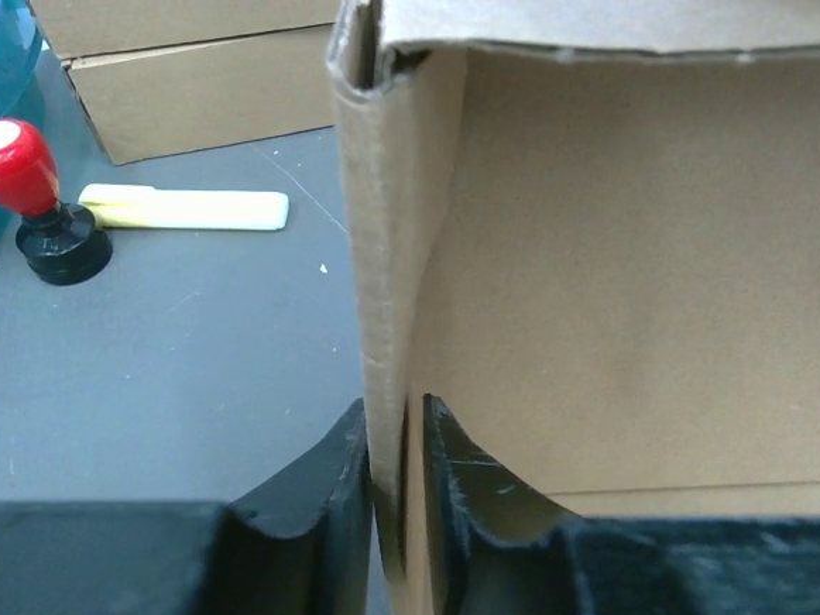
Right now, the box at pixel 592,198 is 7.7cm from the gripper tips.
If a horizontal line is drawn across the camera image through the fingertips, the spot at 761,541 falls below it.
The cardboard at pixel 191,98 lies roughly 26.6cm from the fingertips.
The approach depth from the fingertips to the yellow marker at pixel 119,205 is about 16.6cm.
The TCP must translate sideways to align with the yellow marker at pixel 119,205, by 15.3cm to the left.
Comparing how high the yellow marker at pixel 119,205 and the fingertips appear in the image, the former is higher.
